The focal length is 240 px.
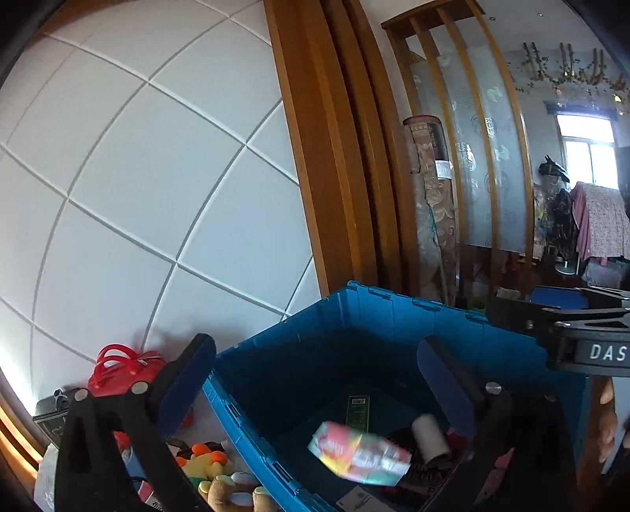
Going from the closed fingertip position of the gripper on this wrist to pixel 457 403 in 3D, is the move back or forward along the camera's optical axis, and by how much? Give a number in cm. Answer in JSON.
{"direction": "back", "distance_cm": 6.0}

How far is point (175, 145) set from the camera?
22.18 inches

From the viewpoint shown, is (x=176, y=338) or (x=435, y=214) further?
(x=435, y=214)

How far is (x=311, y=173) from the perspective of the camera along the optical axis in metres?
0.71

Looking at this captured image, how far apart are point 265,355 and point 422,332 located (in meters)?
0.33

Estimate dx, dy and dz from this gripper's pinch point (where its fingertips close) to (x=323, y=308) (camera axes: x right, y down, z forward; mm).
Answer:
(22, 63, 432)

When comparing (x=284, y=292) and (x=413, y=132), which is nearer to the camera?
(x=284, y=292)

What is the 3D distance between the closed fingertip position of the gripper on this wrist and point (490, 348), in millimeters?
391

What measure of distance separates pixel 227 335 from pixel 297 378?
34.7cm

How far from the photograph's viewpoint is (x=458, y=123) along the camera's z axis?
1021 mm

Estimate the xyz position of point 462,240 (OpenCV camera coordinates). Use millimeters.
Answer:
(892, -160, 1253)

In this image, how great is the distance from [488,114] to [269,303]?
1.44m

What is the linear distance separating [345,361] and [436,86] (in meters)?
1.50

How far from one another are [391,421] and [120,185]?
95.9 centimetres

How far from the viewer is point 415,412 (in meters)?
0.49

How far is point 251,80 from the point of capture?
24.99 inches

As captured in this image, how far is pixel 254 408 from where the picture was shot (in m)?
0.45

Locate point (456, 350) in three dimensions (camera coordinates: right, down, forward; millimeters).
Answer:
(278, 163, 391)

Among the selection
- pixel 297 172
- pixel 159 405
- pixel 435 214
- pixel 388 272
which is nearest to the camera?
pixel 159 405

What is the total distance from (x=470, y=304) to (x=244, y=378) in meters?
1.25

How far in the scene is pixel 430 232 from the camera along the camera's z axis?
41.47 inches

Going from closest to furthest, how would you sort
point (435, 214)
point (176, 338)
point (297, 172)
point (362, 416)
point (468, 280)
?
point (362, 416), point (176, 338), point (297, 172), point (435, 214), point (468, 280)

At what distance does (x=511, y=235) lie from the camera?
3.295 ft

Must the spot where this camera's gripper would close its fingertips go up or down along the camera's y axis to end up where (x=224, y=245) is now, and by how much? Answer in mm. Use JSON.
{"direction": "up", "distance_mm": 101}

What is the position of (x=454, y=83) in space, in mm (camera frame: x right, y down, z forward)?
(804, -1043, 900)

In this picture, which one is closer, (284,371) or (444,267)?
(284,371)

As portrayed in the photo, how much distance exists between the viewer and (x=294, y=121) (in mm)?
657
